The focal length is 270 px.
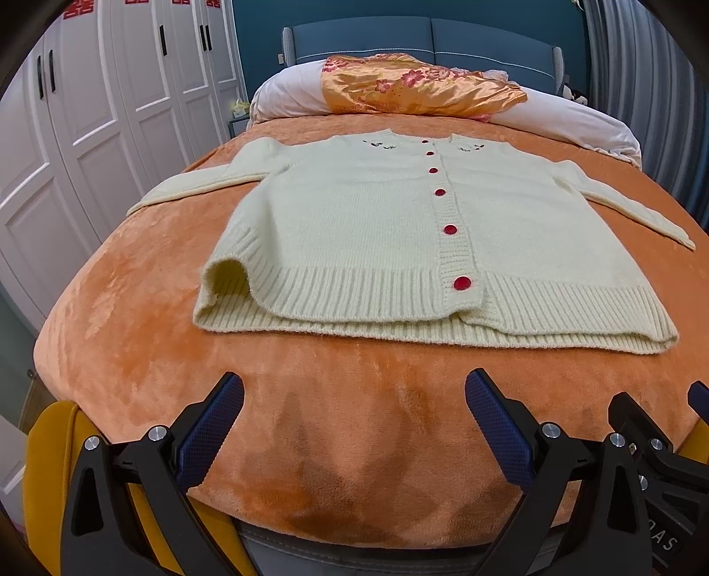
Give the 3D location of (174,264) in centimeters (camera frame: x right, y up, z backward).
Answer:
(-20.3, 3.8, -25.4)

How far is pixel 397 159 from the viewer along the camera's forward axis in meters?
0.39

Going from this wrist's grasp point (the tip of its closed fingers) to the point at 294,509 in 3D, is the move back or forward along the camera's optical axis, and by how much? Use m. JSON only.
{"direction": "back", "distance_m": 0.022}

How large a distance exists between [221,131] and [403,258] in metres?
1.87

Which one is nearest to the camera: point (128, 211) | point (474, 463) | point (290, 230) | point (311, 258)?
point (474, 463)

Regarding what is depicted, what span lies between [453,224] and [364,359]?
16.3cm

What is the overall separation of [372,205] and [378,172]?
0.354 feet

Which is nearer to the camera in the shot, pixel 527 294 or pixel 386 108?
pixel 527 294

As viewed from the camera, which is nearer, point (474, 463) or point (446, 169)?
point (474, 463)

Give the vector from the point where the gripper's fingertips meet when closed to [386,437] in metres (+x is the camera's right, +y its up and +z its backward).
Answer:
(0.016, -0.039, -0.003)

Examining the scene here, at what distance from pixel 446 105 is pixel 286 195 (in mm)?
767

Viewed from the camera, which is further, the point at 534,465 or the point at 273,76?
the point at 273,76

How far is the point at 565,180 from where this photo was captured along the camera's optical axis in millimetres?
334

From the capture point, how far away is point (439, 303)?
0.588 feet

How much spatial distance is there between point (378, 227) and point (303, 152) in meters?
0.31

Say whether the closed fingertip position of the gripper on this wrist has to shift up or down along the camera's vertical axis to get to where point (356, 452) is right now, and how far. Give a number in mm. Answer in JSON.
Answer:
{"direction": "down", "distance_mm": 46}

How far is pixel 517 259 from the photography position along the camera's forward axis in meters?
0.21

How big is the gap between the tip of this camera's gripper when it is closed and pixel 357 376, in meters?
0.03

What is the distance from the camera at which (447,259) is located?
212mm

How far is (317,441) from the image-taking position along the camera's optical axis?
0.439 ft

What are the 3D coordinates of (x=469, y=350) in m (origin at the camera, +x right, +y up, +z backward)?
(0.073, -0.033, -0.164)

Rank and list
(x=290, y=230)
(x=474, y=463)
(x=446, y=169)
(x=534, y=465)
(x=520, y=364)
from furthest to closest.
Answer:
(x=446, y=169) → (x=290, y=230) → (x=520, y=364) → (x=474, y=463) → (x=534, y=465)

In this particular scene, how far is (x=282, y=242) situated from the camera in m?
0.26

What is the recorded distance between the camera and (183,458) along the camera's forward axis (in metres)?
0.06

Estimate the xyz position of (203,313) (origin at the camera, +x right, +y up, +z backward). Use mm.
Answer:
(-117, -11, -186)

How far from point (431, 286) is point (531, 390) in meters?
0.10

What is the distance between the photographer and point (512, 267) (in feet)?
0.67
